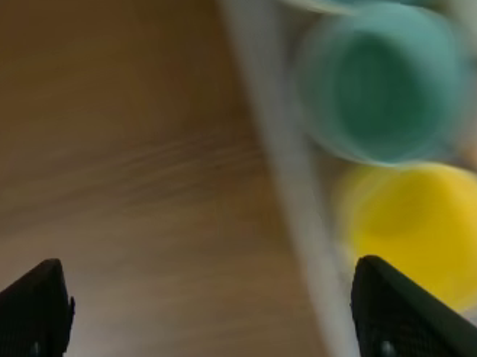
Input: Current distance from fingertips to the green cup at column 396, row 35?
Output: 0.195 metres
